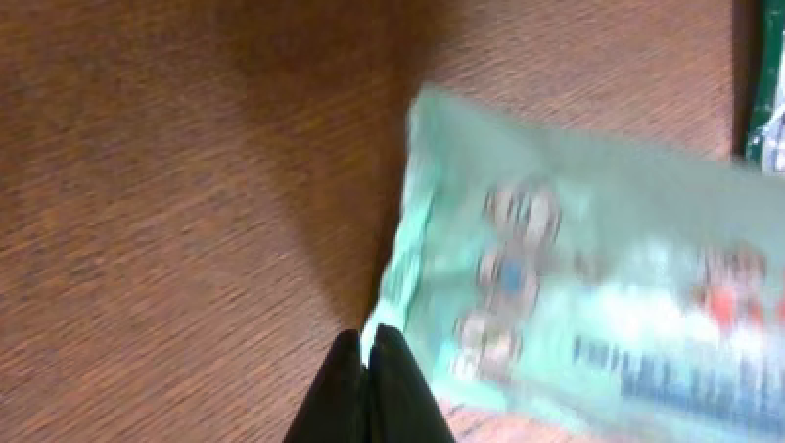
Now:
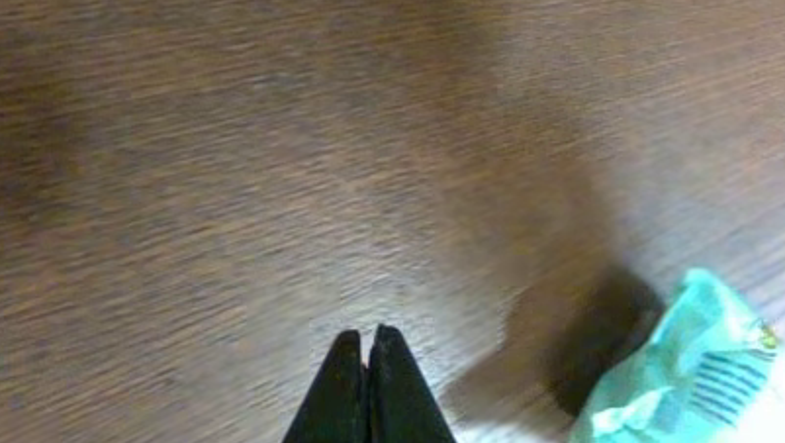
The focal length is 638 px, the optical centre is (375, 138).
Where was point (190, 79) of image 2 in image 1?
out of view
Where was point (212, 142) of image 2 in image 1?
out of view
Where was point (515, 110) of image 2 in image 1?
[33, 193]
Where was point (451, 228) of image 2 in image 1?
out of view
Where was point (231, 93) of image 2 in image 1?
out of view
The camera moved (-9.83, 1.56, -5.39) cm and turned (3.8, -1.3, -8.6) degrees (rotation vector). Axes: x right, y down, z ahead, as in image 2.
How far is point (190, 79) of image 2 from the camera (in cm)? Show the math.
Match in image 1: out of view, so can't triangulate
Depth by eye ≈ 12.4 cm
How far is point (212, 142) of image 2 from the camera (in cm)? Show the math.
Match in image 1: out of view, so can't triangulate
Depth by eye ≈ 12.8 cm
